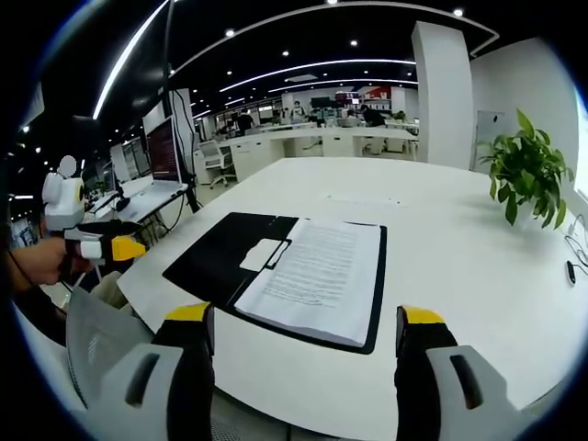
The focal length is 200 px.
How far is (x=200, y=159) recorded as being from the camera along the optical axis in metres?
3.050

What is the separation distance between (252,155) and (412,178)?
8.020ft

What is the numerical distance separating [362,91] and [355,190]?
6537mm

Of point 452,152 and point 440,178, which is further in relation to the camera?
point 452,152

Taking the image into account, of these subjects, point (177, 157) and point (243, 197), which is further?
point (243, 197)

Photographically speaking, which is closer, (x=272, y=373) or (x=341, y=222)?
(x=272, y=373)

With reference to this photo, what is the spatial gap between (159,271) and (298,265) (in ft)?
1.227

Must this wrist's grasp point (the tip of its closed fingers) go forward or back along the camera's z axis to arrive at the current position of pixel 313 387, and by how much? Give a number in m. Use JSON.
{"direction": "forward", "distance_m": 0.056}

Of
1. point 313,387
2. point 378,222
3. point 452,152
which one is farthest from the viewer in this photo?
point 452,152

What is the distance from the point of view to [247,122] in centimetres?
438.7

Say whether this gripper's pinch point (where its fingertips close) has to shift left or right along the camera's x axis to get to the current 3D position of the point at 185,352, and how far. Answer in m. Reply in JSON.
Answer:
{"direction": "left", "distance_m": 0.070}

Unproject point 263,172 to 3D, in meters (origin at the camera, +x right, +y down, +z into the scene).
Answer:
(-0.210, -0.292, 1.018)

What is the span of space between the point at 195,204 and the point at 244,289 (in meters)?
0.586

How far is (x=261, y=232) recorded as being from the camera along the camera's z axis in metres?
0.501

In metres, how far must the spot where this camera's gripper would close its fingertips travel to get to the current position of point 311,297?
0.181

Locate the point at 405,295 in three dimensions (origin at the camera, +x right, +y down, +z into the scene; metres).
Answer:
(0.176, 0.118, 0.280)

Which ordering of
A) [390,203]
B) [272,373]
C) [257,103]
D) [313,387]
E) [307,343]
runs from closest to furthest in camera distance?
[313,387] < [272,373] < [307,343] < [390,203] < [257,103]

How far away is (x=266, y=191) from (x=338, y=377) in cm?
67.8

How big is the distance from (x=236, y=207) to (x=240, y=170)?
244.6 cm

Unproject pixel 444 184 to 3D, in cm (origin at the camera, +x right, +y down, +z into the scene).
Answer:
(60.4, -17.6, 64.9)

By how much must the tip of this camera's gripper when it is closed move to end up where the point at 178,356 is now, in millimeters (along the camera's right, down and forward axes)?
(-72, 11, -52)

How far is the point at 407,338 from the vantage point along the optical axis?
0.096 m

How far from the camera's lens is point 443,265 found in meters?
0.312

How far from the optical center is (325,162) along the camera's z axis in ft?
3.412

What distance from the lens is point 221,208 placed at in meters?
0.678

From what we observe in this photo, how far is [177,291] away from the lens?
1.121 feet

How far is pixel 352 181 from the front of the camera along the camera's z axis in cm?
73.7
